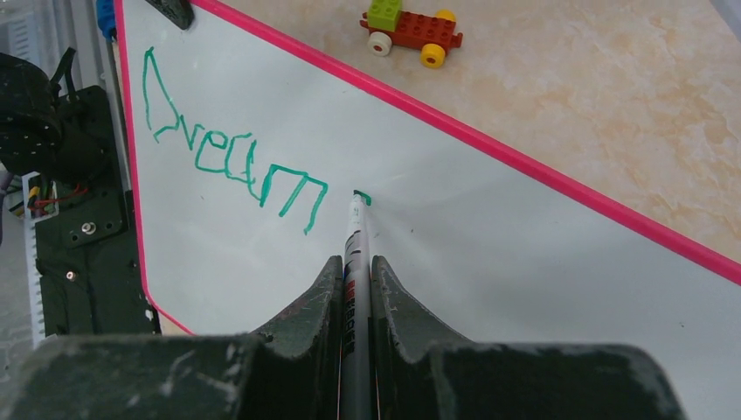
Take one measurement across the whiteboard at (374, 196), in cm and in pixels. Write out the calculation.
Physical span ≈ 33.4 cm
Edges: (131, 155), (719, 255)
Span in the image = √((719 − 131)² + (255 − 155)²) = 596 px
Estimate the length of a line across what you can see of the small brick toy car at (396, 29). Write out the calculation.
Physical span ≈ 11.9 cm
Edges: (360, 22), (461, 43)
Span in the image = √((461 − 360)² + (43 − 22)²) = 103 px
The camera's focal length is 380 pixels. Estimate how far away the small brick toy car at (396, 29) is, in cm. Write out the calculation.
Depth = focal length × physical span ÷ span in the image = 380 × 11.9 ÷ 103 = 43.9 cm
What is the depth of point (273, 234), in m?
0.241
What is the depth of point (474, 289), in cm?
19.1
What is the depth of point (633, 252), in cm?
15.0
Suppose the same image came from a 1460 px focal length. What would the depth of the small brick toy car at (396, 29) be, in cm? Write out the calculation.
Depth = focal length × physical span ÷ span in the image = 1460 × 11.9 ÷ 103 = 168.7 cm
